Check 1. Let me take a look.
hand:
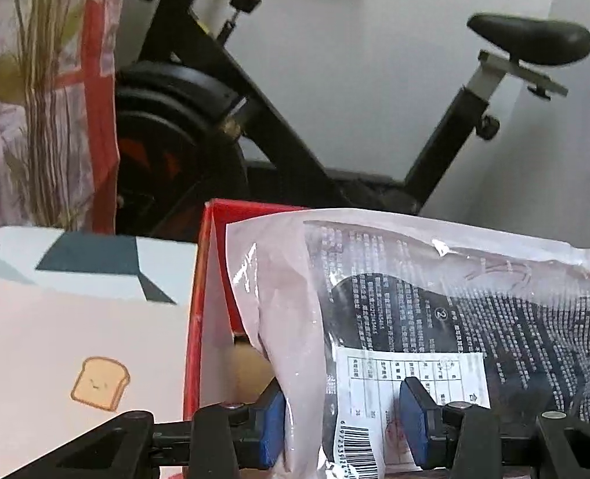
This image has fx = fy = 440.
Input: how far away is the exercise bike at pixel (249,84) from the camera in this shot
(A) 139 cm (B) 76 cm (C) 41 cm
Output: (B) 76 cm
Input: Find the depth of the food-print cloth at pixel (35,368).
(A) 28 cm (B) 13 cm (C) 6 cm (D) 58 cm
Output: (A) 28 cm
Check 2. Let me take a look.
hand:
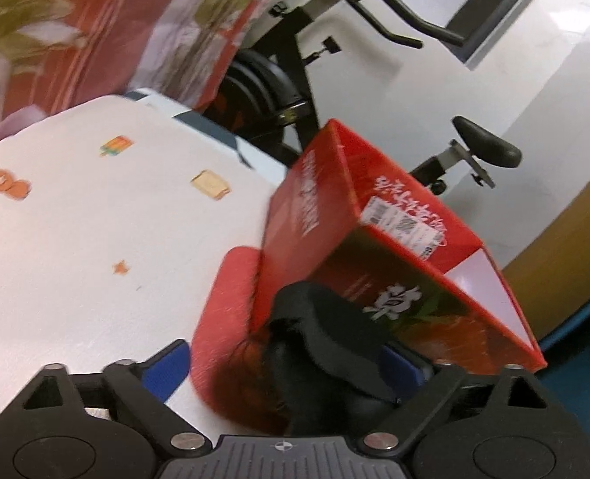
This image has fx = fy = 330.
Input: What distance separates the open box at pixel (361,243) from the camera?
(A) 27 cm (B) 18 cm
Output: (B) 18 cm
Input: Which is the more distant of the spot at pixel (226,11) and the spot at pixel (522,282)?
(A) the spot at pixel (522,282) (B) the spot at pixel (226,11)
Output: (A) the spot at pixel (522,282)
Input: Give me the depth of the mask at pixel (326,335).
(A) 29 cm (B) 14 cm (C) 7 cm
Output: (B) 14 cm
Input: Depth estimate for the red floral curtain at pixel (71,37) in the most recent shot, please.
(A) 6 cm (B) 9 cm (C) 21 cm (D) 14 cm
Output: (C) 21 cm
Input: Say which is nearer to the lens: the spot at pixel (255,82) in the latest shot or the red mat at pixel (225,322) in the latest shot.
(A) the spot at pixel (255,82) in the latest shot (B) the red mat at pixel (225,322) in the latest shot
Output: (B) the red mat at pixel (225,322) in the latest shot
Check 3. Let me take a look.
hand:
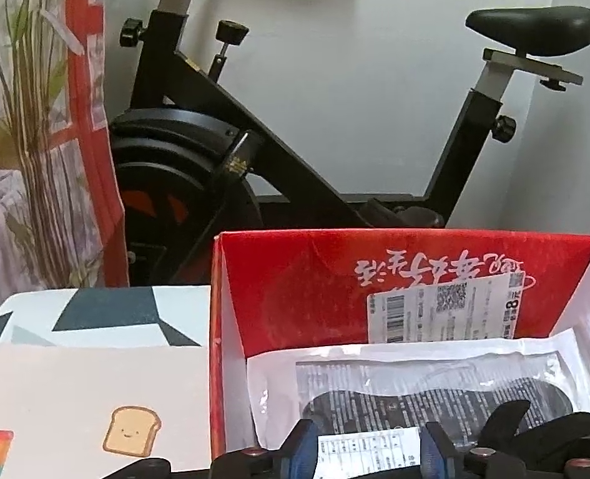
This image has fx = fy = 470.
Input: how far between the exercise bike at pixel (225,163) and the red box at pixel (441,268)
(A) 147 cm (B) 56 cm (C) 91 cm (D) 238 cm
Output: (B) 56 cm
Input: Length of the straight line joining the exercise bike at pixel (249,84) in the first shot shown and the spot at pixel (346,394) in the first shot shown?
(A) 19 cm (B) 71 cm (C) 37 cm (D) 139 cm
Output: (B) 71 cm
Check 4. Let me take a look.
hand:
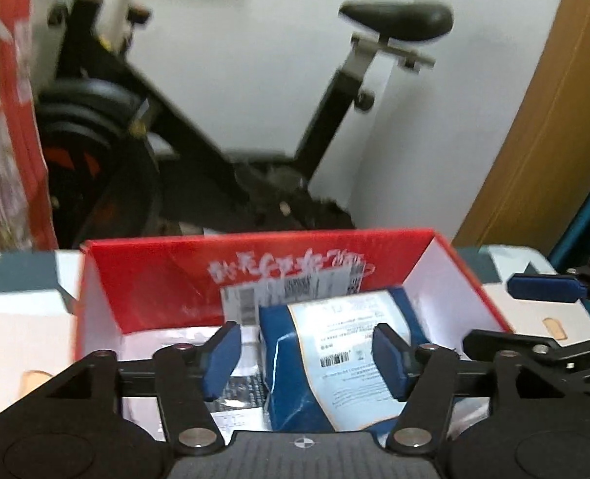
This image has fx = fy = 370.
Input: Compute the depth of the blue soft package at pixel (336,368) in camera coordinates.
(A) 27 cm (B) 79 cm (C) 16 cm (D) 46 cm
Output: (A) 27 cm
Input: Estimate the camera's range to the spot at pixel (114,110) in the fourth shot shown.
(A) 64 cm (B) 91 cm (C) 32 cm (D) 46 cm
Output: (A) 64 cm
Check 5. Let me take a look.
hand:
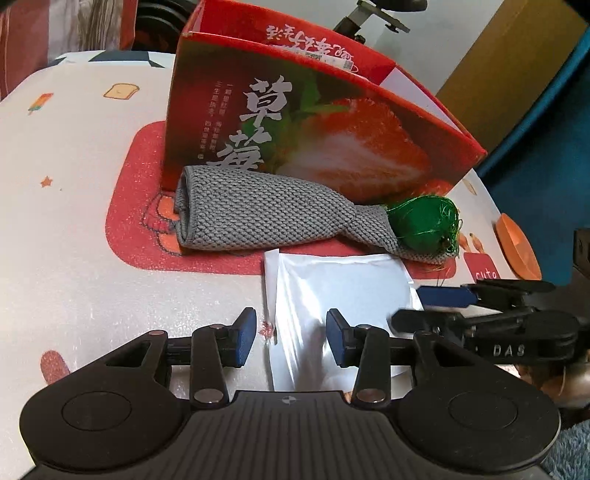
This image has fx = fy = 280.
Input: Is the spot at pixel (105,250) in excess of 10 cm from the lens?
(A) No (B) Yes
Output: (B) Yes
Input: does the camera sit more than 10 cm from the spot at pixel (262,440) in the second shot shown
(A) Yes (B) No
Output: (B) No
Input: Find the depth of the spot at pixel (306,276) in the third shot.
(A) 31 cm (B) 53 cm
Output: (A) 31 cm
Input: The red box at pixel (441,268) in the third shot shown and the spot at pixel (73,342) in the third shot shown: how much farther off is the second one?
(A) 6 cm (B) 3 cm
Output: (A) 6 cm
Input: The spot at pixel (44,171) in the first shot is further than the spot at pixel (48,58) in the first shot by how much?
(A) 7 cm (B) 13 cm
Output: (A) 7 cm
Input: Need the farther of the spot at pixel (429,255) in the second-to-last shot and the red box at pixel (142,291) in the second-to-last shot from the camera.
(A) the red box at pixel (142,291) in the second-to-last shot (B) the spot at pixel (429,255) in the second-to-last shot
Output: (B) the spot at pixel (429,255) in the second-to-last shot
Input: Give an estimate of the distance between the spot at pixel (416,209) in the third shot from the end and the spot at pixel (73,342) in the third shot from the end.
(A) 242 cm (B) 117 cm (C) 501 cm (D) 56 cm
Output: (D) 56 cm
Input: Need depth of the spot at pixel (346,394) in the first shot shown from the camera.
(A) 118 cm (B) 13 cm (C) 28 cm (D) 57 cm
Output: (B) 13 cm
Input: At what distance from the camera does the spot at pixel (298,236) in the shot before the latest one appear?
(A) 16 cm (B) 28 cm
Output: (B) 28 cm
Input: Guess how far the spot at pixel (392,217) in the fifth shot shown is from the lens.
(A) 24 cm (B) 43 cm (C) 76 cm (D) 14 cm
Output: (A) 24 cm
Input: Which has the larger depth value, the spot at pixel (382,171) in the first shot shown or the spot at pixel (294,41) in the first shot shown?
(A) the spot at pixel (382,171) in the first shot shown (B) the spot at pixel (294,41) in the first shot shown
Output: (A) the spot at pixel (382,171) in the first shot shown
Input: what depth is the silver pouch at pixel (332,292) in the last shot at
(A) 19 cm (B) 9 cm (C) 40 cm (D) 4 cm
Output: (A) 19 cm
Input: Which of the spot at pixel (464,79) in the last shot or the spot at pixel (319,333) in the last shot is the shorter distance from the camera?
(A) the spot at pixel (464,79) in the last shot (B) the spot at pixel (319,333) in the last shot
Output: (B) the spot at pixel (319,333) in the last shot
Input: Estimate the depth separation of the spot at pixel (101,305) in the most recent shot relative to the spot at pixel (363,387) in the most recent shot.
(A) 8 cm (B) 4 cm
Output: (A) 8 cm
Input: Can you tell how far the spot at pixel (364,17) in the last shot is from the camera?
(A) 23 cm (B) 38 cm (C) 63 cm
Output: (C) 63 cm
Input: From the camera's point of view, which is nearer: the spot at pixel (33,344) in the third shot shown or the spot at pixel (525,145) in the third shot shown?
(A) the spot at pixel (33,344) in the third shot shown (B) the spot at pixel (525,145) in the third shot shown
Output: (A) the spot at pixel (33,344) in the third shot shown
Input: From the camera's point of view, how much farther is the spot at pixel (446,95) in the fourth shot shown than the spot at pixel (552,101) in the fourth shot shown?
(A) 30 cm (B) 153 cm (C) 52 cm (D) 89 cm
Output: (A) 30 cm
